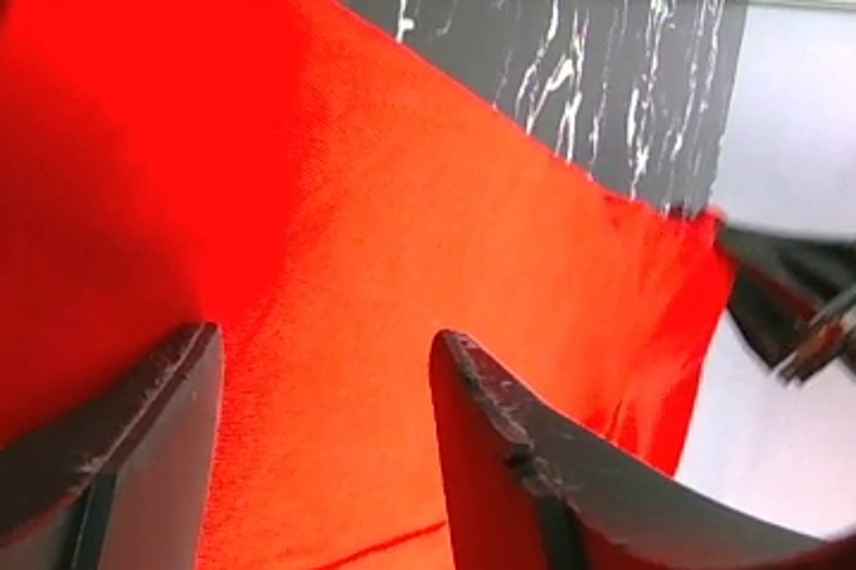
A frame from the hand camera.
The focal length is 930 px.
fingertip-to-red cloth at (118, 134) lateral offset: 2.6cm to the left
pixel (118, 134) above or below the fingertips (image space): above
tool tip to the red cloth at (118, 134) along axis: 0.6cm
